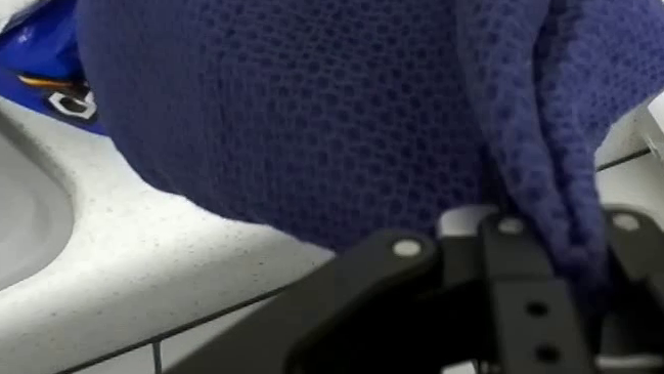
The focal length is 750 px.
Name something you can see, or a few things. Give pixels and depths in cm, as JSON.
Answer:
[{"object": "dark blue towel", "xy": [343, 30], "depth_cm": 17.1}]

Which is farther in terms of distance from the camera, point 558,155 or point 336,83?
point 336,83

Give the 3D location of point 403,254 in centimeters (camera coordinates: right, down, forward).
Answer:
(1.1, 1.1, 11.9)

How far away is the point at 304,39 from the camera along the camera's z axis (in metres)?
0.17

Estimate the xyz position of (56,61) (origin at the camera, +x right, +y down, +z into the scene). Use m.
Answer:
(-0.111, -0.051, 0.309)

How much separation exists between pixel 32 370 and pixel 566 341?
20.44 inches

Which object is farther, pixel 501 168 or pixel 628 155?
pixel 628 155

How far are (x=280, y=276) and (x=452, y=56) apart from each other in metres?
0.40

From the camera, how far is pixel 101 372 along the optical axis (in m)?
0.55

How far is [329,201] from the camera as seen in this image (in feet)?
0.54

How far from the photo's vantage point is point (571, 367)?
8.5cm

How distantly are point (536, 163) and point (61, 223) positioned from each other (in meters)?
0.35

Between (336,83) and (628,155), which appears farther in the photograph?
(628,155)

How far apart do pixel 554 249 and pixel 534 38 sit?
44mm

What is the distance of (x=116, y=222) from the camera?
18.16 inches

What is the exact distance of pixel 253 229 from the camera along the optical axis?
1.628 ft

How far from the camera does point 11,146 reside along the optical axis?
38.1cm

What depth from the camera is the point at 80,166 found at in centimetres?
42.2
